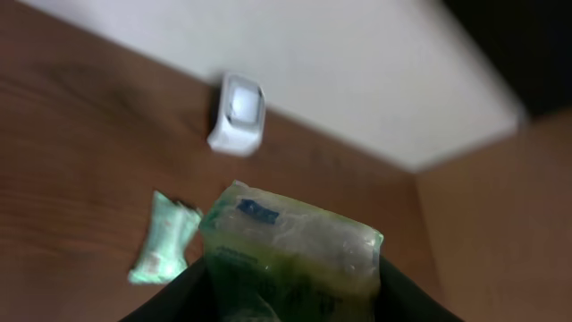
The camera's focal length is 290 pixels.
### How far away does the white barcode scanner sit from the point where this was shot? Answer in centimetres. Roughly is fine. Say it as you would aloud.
fifty-three centimetres

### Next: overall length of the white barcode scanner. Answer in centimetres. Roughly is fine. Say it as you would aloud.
fifteen centimetres

